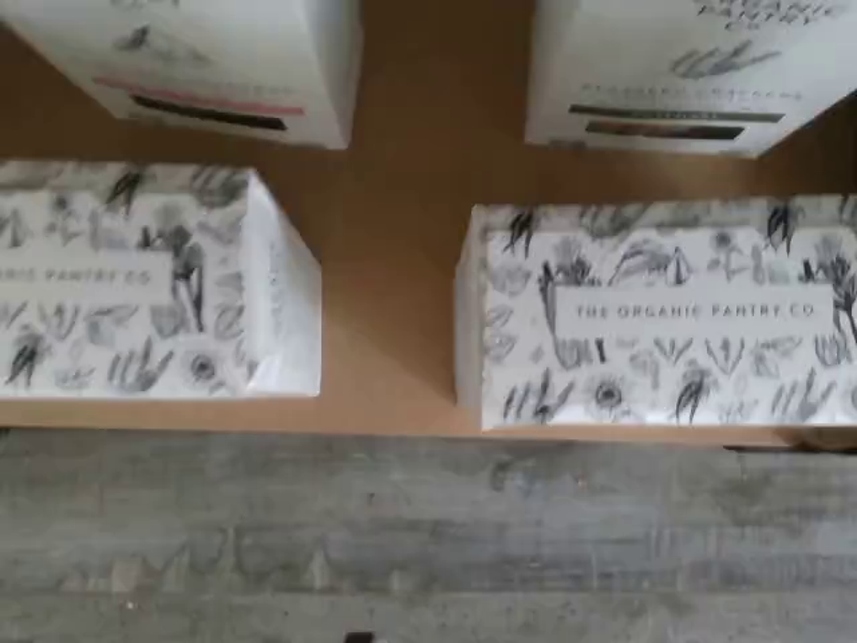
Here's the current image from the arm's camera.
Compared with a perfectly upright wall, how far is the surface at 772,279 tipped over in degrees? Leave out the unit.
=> 88
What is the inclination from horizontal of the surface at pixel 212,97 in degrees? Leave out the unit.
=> 89
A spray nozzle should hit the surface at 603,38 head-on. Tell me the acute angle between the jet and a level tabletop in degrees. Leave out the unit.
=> 1
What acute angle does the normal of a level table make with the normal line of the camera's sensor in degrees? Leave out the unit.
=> 4
